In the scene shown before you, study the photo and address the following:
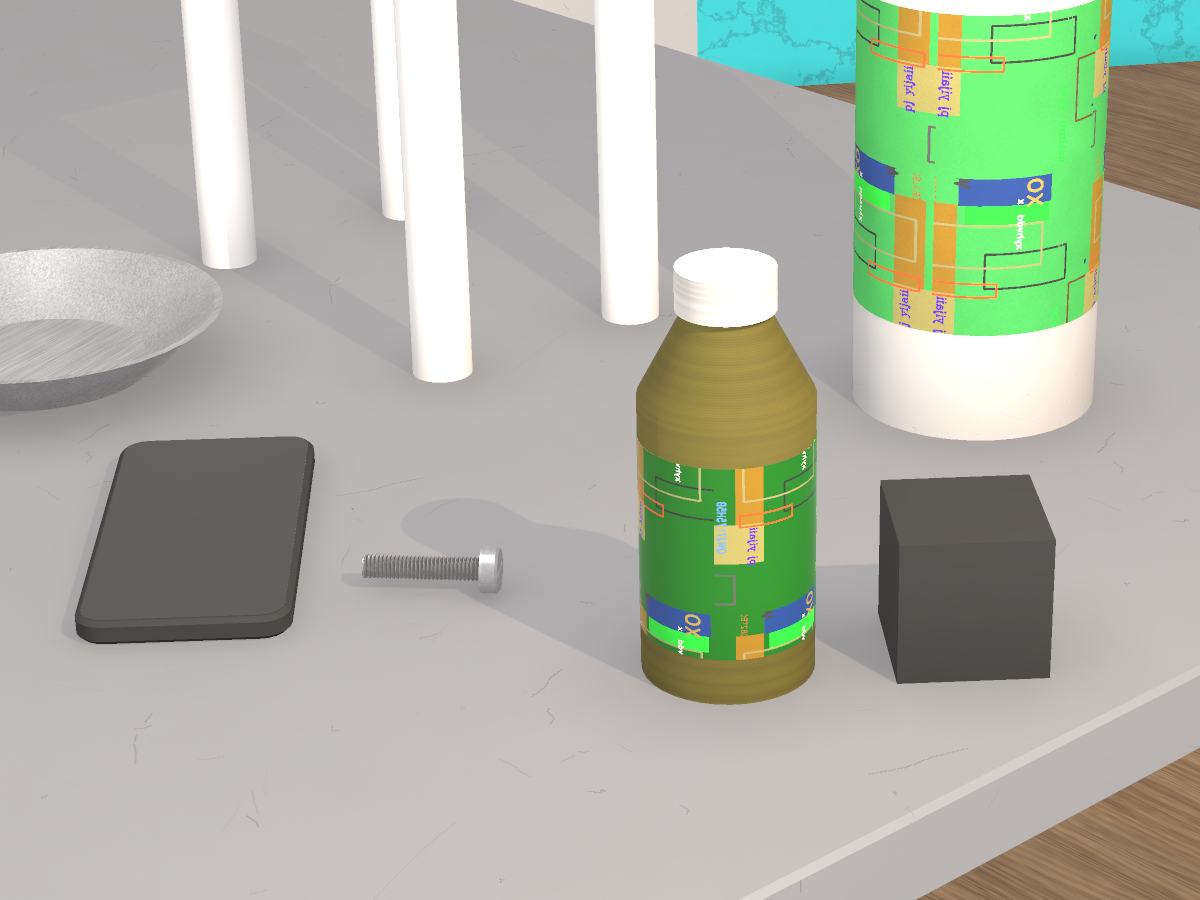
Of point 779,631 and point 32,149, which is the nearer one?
point 779,631

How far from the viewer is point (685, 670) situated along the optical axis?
887 mm

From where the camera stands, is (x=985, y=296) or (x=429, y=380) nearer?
(x=985, y=296)

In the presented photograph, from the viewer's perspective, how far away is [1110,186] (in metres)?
1.300

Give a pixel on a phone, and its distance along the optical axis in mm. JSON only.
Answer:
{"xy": [199, 542], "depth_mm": 978}

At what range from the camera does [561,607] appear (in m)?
0.948

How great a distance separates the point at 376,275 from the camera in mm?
1222

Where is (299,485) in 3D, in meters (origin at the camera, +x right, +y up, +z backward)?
(-0.102, -0.012, -1.017)

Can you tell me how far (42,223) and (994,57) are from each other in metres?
0.473

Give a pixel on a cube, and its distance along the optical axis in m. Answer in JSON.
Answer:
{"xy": [965, 579], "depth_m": 0.883}

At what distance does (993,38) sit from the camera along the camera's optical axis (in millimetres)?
997

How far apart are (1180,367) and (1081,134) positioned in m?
0.129

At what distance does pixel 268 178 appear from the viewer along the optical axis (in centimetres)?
133.6

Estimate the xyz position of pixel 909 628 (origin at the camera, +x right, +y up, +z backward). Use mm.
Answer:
(92, -53, -889)

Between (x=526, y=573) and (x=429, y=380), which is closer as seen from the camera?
(x=526, y=573)

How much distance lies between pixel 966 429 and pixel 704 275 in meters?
0.232

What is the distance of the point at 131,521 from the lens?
39.14 inches

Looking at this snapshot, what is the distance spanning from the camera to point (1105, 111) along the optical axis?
103.9 cm

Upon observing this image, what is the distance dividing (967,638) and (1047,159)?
0.674 ft
